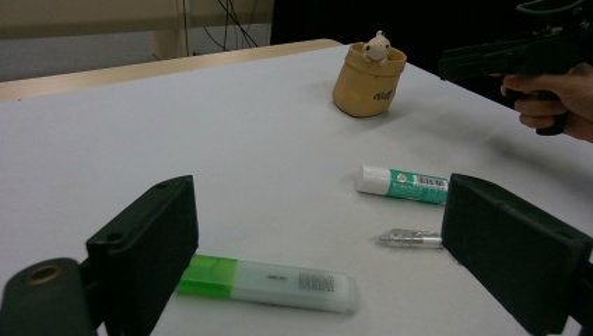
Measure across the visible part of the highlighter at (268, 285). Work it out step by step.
True span ≈ 2.3 cm
Endpoints: (267, 302), (271, 265)
Span in the image = √((271 - 267)² + (302 - 265)²) = 37 px
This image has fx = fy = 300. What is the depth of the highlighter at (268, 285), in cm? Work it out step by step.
Distance from the camera = focal length · true span / span in the image = 300 · 2.3 / 37 = 18.6 cm
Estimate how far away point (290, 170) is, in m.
0.305
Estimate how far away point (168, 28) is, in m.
1.585
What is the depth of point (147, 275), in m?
0.064
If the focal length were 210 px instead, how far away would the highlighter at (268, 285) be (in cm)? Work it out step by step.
Distance from the camera = focal length · true span / span in the image = 210 · 2.3 / 37 = 13.1 cm
